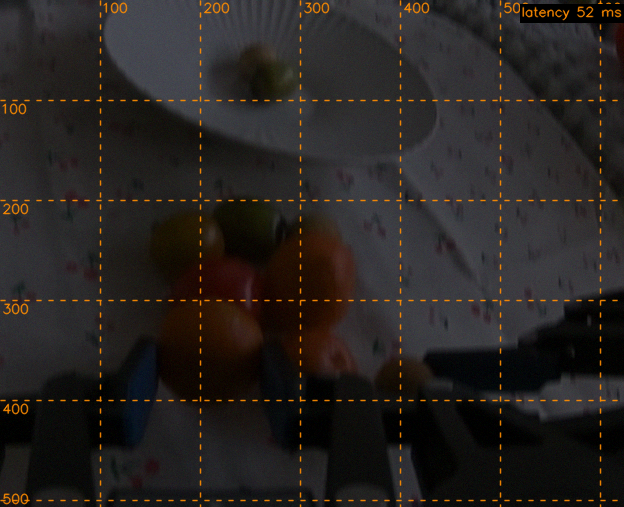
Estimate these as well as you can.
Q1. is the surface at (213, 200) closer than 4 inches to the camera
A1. No

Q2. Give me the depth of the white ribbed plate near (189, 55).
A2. Roughly 12.2 inches

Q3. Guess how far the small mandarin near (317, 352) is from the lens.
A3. Roughly 7.4 inches

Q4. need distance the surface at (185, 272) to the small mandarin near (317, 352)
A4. Roughly 2.4 inches

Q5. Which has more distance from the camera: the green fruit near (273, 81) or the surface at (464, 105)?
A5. The surface at (464, 105)

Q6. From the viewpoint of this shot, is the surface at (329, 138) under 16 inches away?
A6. Yes

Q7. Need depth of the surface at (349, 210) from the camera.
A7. Roughly 11.1 inches

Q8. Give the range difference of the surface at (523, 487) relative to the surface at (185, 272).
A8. Roughly -5.3 inches

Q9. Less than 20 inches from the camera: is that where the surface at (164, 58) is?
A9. Yes

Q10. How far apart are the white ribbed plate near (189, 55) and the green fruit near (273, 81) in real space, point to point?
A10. Roughly 2.4 inches

